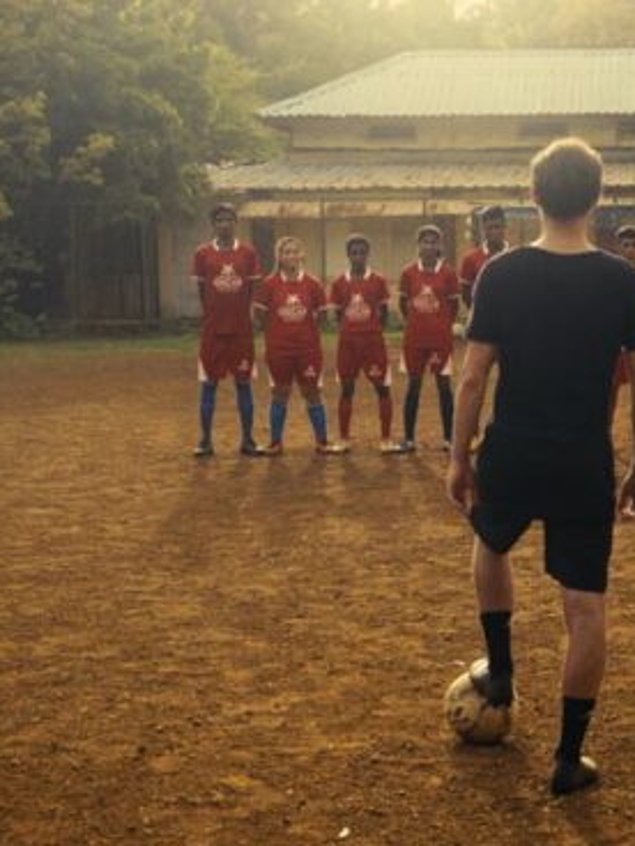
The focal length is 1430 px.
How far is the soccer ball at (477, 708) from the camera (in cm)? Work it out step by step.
Endpoints: (457, 675), (497, 744)
Actual span: about 28.6 cm
Span in pixels = sqrt((497 - 457)^2 + (744 - 675)^2) = 80 px
Depth = focal length * actual span / span in pixels = 1430 * 28.6 / 80 = 511.2 cm
